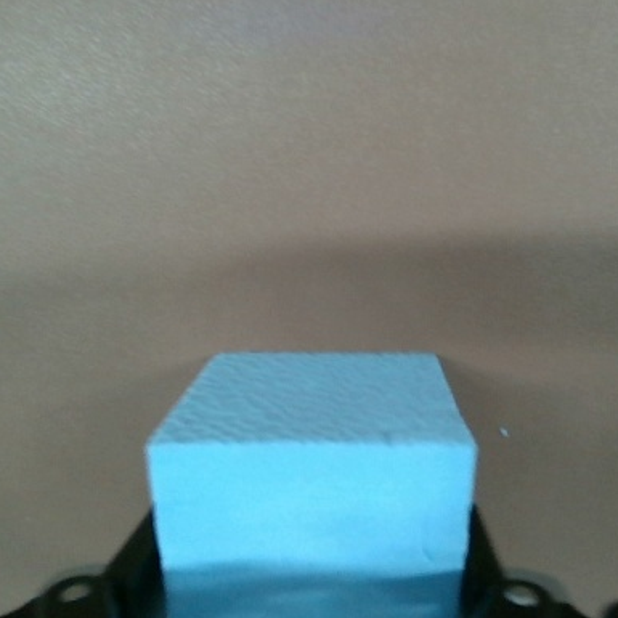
[request] What distance separates the blue block seen at [313, 474] from the camera, in cm? Round it. Return JSON.
[reply] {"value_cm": 11}
[request] How far is the blue block seen at [313, 474] from the tool's pointing line, up or down, in the wrist camera image, in cm? Round it. Return JSON. Use signs: + is down.
[reply] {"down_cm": -3}
